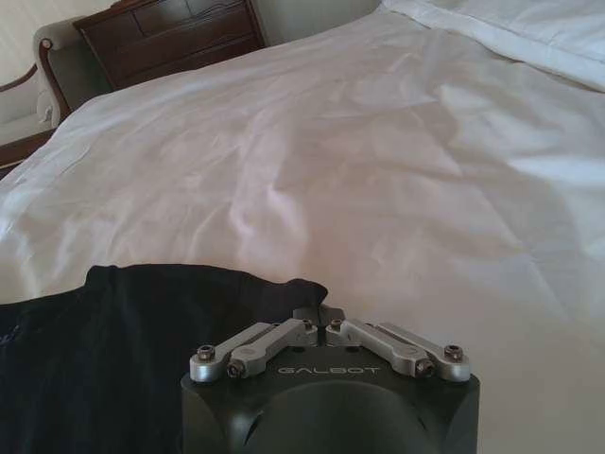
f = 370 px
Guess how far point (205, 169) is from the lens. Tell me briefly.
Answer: About 54.3 cm from the camera.
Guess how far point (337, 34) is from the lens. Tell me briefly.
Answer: About 105.1 cm from the camera.
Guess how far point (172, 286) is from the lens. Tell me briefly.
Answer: About 35.6 cm from the camera.
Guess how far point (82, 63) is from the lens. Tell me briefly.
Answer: About 260.1 cm from the camera.
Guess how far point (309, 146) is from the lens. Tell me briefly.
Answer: About 49.4 cm from the camera.
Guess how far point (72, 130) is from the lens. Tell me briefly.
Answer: About 100.7 cm from the camera.
